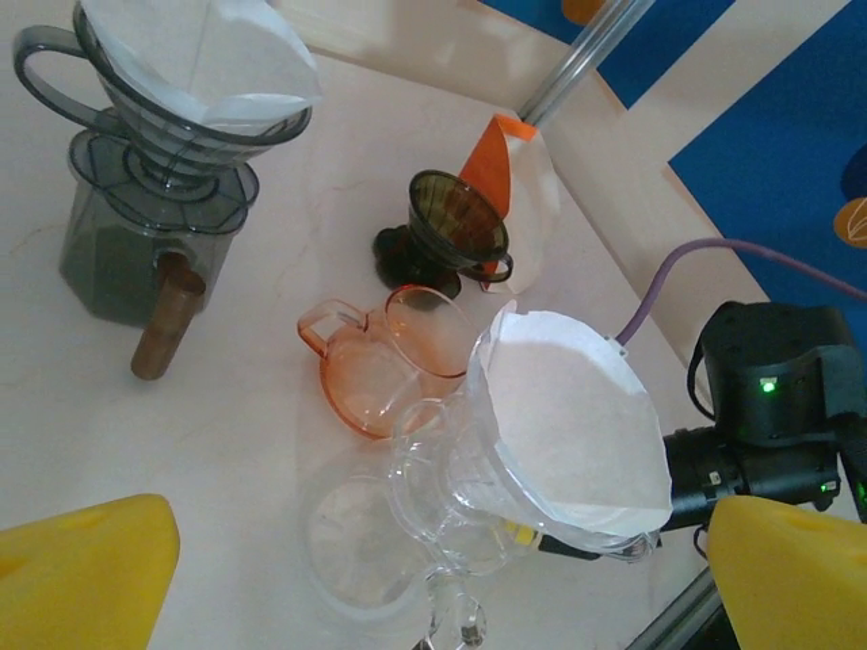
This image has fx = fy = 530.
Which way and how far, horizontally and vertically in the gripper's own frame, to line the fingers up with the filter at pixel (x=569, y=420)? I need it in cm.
right: 5.8, then down: 7.0
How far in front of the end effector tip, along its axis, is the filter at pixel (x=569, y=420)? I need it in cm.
12.7
